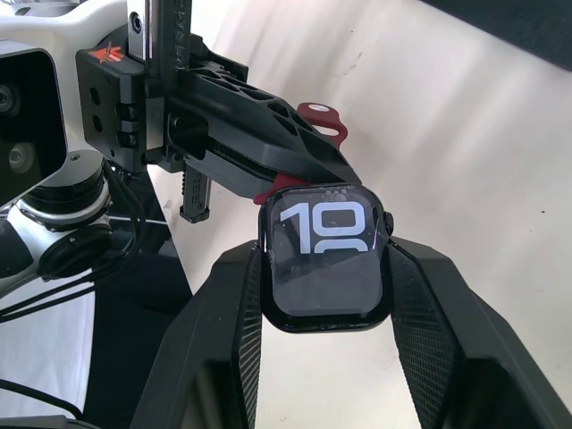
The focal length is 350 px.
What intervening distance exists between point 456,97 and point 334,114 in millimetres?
52

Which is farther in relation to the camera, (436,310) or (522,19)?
(522,19)

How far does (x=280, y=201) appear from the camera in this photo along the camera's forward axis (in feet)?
0.321

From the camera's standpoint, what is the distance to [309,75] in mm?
227

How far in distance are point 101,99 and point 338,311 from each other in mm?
102

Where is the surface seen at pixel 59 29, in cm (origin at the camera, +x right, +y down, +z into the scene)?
(-7.4, -6.0, 11.3)

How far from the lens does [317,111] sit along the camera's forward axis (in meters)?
0.146

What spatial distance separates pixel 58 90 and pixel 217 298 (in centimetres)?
9.1

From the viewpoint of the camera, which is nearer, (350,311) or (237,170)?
(350,311)

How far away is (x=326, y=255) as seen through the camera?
3.62 inches

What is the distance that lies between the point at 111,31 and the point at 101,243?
9.01 inches

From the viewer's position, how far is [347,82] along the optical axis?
20.1 cm

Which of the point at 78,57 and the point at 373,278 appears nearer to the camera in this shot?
the point at 373,278

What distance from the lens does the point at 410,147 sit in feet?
0.532

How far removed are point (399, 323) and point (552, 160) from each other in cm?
8.3

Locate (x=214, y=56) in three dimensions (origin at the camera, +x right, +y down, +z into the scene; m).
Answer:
(-0.030, -0.065, 0.145)

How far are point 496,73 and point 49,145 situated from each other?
0.528 feet

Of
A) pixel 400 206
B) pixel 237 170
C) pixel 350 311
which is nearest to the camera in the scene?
pixel 350 311

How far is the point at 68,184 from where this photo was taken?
25.3cm

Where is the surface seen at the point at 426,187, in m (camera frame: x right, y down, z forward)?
(0.060, -0.012, 0.153)

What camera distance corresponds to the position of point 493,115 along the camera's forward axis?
13.6cm

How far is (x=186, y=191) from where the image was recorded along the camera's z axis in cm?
16.6

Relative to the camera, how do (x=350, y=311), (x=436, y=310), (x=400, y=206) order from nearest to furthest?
(x=436, y=310) → (x=350, y=311) → (x=400, y=206)
